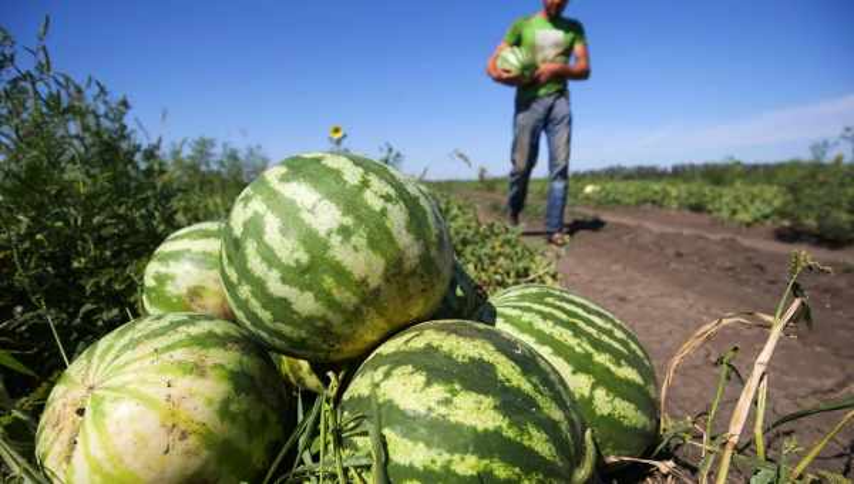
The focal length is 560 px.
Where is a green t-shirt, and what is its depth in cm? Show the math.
Pixel: (545, 47)
Edge pixels: (535, 97), (550, 20)
Size in the image = √((550 − 535)² + (97 − 20)²) = 78 px
Real size ≈ 57.1 cm
Depth = focal length × real size / size in the image = 560 × 57.1 / 78 = 409.9 cm
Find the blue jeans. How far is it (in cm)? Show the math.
Pixel: (530, 148)
Edge pixels: (543, 97), (545, 229)
Size in the image = √((545 − 543)² + (229 − 97)²) = 132 px
Real size ≈ 95.8 cm
Depth = focal length × real size / size in the image = 560 × 95.8 / 132 = 406.4 cm
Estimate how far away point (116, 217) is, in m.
1.981
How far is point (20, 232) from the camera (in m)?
1.764
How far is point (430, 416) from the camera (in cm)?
123.3
